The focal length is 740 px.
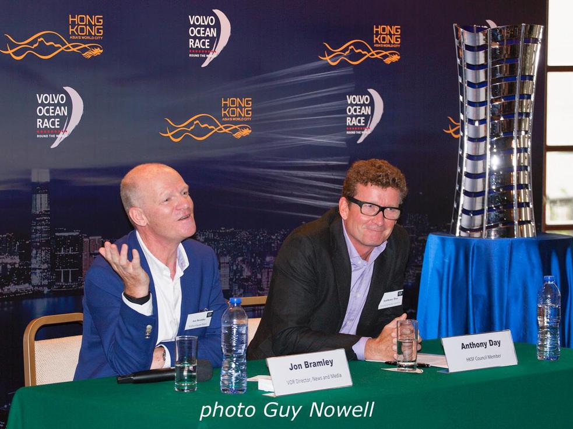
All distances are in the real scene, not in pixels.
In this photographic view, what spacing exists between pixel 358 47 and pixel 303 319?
2.55 metres

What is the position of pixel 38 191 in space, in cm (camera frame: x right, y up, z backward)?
(-136, 12, -404)

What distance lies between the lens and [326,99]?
4.65 meters

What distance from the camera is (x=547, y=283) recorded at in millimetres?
2830

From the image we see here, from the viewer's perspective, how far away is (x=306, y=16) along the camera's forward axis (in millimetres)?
4609

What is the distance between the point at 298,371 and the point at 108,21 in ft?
9.43

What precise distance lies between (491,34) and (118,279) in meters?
2.09

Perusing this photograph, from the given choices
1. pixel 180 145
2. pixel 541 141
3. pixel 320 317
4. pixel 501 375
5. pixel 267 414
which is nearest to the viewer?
pixel 267 414

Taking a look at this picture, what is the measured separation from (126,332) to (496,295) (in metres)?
1.87

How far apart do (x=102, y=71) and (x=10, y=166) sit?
2.41 feet

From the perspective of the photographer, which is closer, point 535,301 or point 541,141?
point 535,301

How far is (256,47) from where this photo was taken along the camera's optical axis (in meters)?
4.50

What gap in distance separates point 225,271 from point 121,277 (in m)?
2.26

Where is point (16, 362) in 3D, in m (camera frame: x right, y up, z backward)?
(-1.49, -0.82, -4.07)

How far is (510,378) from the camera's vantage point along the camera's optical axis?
219 centimetres

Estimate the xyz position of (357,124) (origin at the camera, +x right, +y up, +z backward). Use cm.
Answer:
(45, 58, -472)

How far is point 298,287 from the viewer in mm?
2691

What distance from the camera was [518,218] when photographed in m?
3.40

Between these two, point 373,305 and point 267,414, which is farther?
point 373,305

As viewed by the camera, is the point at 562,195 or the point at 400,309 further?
the point at 562,195

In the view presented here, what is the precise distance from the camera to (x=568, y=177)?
17.5 ft

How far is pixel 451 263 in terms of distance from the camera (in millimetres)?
3489

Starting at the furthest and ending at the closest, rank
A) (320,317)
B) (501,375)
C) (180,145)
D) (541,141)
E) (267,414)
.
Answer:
1. (541,141)
2. (180,145)
3. (320,317)
4. (501,375)
5. (267,414)
